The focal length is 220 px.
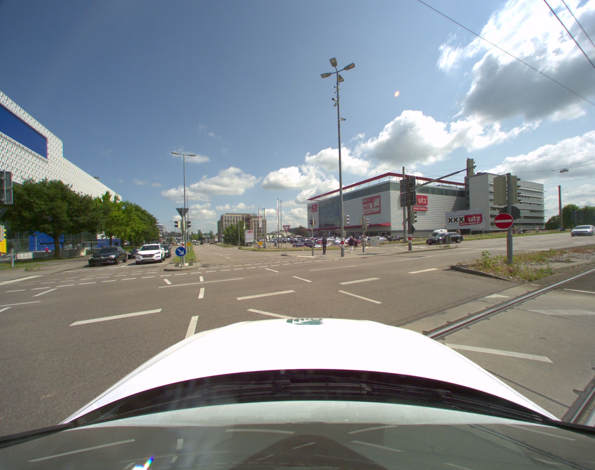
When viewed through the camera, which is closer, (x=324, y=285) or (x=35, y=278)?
(x=324, y=285)

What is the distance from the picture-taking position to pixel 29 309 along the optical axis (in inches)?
225

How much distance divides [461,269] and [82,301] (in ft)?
39.8

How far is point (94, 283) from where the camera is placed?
31.5ft

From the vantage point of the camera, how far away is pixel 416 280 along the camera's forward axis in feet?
22.0

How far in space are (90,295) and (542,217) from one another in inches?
606

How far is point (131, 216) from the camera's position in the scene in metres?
55.0

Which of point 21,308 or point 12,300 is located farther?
point 12,300

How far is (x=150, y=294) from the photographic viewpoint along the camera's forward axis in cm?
685

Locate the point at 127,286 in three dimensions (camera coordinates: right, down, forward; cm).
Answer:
(-661, 197, 844)

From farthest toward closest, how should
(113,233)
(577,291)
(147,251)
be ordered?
(113,233)
(147,251)
(577,291)

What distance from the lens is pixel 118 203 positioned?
5308 cm

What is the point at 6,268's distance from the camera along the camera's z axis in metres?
21.4

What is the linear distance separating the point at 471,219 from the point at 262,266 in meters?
54.1

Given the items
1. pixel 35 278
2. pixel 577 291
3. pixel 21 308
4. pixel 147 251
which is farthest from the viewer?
pixel 147 251

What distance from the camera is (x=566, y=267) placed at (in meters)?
7.91

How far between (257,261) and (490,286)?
44.2ft

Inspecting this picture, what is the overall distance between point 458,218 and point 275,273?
56152mm

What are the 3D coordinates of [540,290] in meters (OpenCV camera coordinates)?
(5.55, 1.31, 5.18)

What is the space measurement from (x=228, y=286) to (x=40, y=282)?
36.3 feet

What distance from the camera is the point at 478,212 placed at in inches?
1889

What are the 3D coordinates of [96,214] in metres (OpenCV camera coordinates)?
(-29.76, -2.72, 32.37)
